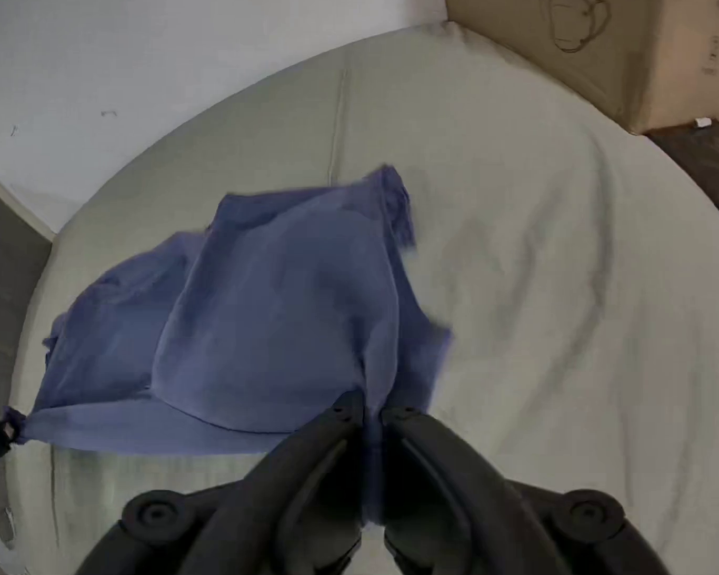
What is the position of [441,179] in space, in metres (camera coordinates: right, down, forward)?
(0.078, -0.102, 0.265)

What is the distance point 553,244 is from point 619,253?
6.1 centimetres

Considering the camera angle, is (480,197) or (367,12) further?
(367,12)

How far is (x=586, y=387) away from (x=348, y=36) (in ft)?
2.696

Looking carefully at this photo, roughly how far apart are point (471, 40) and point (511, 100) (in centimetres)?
27.3

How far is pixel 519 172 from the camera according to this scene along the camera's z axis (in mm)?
244

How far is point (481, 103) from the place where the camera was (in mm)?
309

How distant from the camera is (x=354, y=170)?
305 millimetres

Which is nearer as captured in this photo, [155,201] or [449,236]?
[449,236]

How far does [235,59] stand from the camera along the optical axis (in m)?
0.550

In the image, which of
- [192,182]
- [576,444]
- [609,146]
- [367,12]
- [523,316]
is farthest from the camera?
[367,12]

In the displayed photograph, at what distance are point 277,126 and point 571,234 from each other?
1.407 feet

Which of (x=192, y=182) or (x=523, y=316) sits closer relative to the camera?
(x=523, y=316)

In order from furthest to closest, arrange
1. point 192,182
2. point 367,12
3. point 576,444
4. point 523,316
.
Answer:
point 367,12 → point 192,182 → point 523,316 → point 576,444

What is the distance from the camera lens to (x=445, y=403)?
17.9cm

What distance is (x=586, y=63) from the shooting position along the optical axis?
243mm

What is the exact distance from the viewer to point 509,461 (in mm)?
150

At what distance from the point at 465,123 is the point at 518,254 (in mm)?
186

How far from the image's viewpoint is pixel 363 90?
1.303ft

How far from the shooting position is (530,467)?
0.144m

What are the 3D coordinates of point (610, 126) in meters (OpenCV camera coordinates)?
(0.303, -0.191, 0.239)

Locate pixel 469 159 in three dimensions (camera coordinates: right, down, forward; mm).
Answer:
(111, -129, 269)

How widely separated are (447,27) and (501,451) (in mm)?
785
